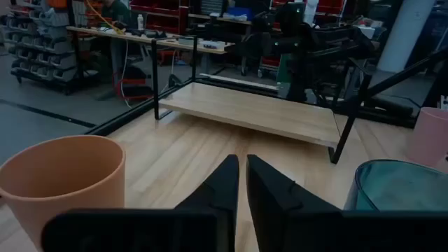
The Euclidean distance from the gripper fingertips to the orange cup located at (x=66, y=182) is 19.2 centimeters.
